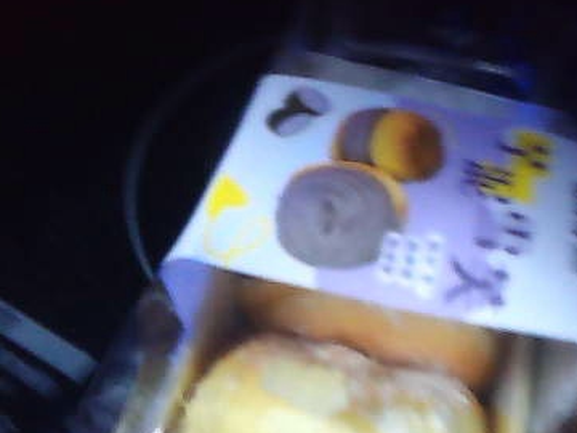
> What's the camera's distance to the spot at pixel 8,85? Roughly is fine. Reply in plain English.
Measured from the camera, the spot at pixel 8,85 is 239 mm away.
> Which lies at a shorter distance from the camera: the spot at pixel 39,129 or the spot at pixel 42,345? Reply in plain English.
Of the spot at pixel 39,129 and the spot at pixel 42,345, the camera is closer to the spot at pixel 42,345.
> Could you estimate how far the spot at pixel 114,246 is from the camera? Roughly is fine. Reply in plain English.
The spot at pixel 114,246 appears at a camera distance of 200 mm.
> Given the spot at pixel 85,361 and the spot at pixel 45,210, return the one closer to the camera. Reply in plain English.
Of the two, the spot at pixel 85,361 and the spot at pixel 45,210, the one nearest the camera is the spot at pixel 85,361.
